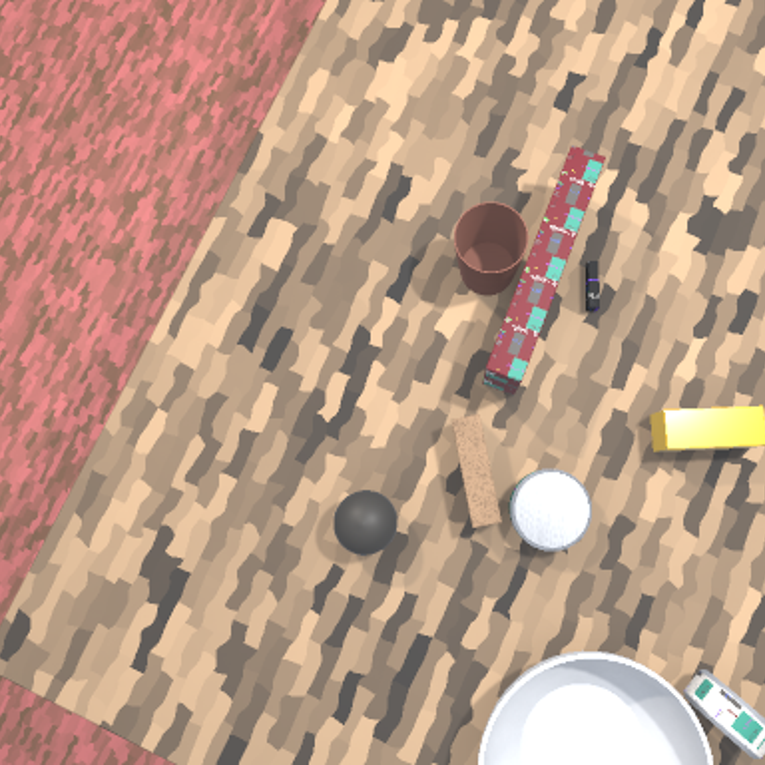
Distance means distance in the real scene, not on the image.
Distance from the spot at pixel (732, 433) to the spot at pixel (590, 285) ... 21.7cm
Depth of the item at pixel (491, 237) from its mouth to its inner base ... 9.6cm
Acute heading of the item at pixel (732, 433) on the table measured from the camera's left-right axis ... 1 degree
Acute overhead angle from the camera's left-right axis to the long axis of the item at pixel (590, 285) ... 88 degrees
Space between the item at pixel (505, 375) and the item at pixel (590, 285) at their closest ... 2.4cm
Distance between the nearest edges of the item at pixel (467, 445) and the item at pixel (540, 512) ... 1.2cm
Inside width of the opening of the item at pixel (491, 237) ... 7.2cm
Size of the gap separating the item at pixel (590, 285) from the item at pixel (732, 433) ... 13.0cm
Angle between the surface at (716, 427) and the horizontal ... 0 degrees
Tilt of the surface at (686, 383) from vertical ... 90 degrees
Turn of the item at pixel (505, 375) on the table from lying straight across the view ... 68 degrees
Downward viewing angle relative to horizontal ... 79 degrees
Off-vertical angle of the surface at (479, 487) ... 90 degrees
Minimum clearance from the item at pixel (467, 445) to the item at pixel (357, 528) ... 7.6cm
